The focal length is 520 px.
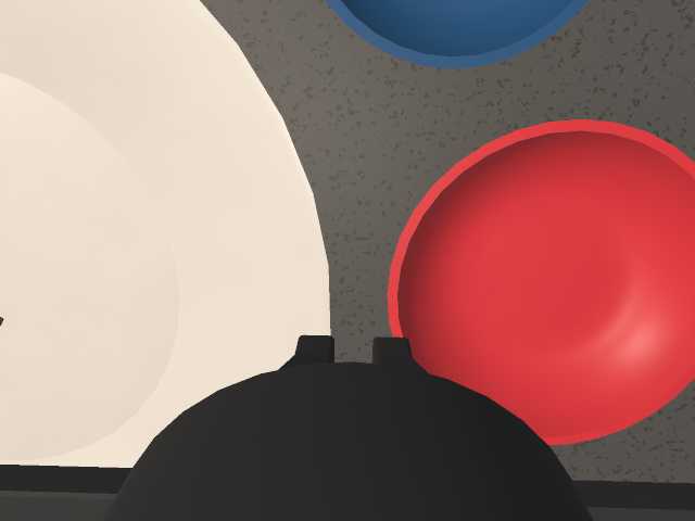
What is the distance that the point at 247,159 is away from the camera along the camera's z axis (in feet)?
0.49

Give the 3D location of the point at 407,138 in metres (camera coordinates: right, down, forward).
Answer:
(0.019, -0.038, 0.164)

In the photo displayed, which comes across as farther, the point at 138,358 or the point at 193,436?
the point at 138,358

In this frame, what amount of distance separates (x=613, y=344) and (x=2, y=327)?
20.8 cm

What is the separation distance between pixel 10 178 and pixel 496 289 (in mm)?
161

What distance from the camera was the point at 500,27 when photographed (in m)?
0.14

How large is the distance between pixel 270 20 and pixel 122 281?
0.10 m

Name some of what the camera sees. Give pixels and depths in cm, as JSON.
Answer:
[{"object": "bowl", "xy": [556, 277], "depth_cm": 17.0}]

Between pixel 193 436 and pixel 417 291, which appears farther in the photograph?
pixel 417 291

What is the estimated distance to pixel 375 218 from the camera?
6.73 inches

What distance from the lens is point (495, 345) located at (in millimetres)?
178

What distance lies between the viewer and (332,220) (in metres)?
0.17

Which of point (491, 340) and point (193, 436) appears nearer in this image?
point (193, 436)

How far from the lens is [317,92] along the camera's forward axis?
16.1 cm

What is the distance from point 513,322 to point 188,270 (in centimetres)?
10.9

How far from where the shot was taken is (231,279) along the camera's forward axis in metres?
0.17

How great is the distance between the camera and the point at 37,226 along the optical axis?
0.17 metres

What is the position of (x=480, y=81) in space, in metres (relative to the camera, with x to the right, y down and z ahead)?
(0.040, -0.054, 0.158)
